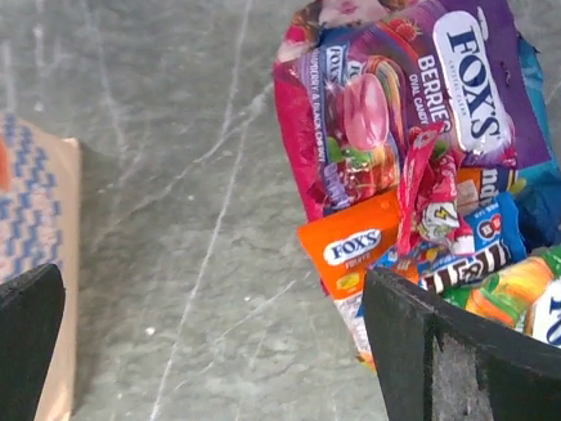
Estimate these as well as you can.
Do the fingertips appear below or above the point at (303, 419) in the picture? Above.
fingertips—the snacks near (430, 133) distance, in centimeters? 24.1 centimeters.
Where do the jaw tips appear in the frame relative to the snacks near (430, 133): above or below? Below.
